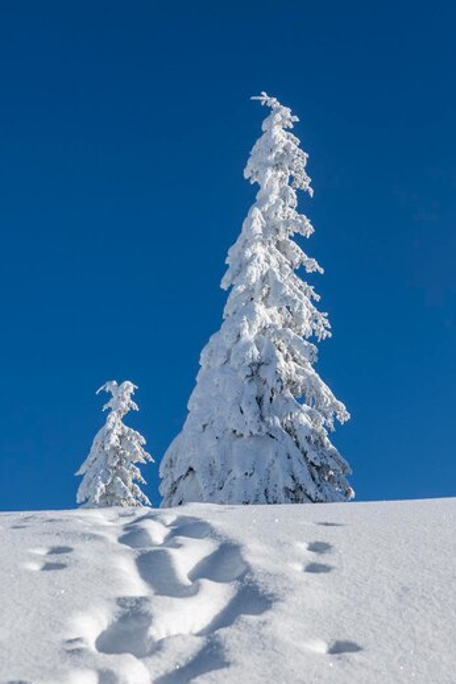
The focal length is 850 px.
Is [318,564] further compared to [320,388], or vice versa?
[320,388]

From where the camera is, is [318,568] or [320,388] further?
[320,388]

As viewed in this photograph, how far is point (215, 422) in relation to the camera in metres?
18.6

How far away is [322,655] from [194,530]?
290 cm

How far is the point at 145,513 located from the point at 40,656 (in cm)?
423

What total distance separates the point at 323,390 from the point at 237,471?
2789 mm

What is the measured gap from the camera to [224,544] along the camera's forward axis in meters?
7.50

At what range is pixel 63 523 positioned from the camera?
8.58m

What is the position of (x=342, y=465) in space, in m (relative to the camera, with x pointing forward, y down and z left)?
(18.75, 2.74, -2.52)

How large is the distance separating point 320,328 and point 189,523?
11.9 meters

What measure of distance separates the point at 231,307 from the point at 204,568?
1271 centimetres

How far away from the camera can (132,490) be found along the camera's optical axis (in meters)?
24.7

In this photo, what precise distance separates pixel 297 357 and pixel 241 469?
3.15 m

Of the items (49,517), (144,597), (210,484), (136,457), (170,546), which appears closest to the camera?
(144,597)

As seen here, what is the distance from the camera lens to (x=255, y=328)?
18.7 m

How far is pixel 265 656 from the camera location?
523cm

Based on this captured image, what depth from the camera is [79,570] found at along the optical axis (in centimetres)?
688

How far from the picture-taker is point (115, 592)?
631 cm

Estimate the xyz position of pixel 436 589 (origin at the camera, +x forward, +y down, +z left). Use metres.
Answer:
(6.38, 1.87, -1.58)

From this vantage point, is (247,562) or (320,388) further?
(320,388)

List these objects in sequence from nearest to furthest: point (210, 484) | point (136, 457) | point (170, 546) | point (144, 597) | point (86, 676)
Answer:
point (86, 676)
point (144, 597)
point (170, 546)
point (210, 484)
point (136, 457)

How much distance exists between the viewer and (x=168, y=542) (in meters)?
7.80

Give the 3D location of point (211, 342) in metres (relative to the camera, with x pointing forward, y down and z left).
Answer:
(19.27, 0.00, 0.37)
